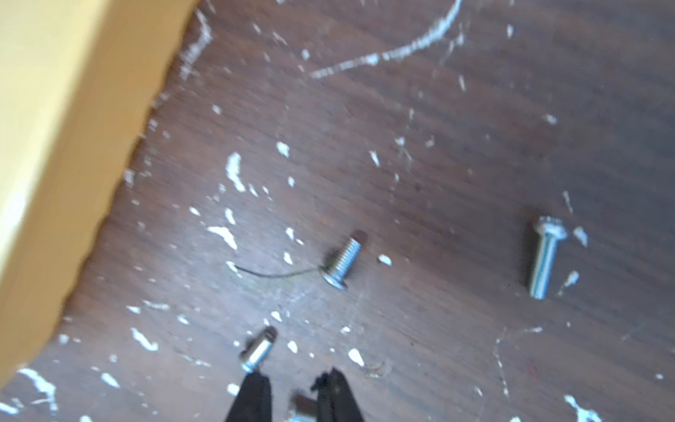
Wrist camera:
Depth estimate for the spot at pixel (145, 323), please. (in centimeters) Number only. 16.5
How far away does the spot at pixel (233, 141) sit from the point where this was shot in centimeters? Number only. 14.7
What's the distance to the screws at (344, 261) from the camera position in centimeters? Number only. 15.1
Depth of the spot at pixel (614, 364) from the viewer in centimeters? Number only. 15.5
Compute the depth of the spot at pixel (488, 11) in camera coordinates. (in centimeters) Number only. 13.3
